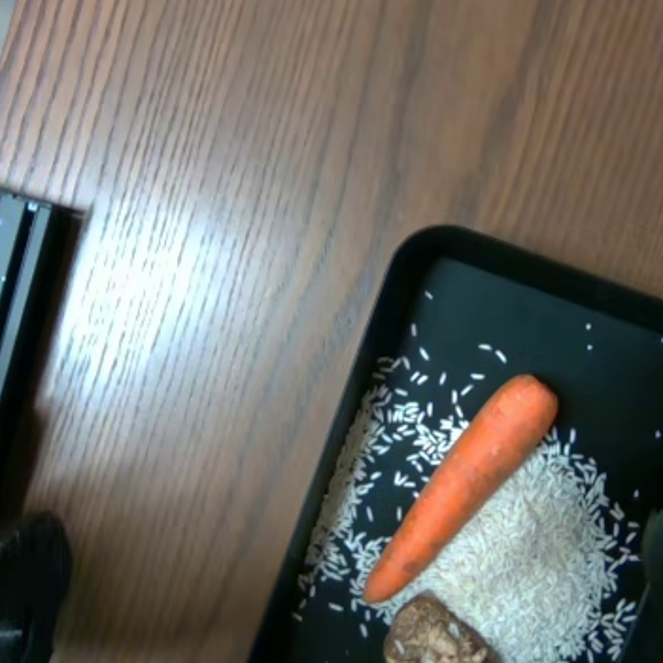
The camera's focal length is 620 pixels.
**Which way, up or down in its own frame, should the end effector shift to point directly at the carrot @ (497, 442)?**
Down.

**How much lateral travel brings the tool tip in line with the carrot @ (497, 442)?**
6.4 cm right.

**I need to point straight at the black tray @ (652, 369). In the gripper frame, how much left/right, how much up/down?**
14.4 cm right, then 7.9 cm down.

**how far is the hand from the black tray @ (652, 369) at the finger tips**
25.0 cm.

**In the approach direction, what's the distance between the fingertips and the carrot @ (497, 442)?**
15.7 cm.

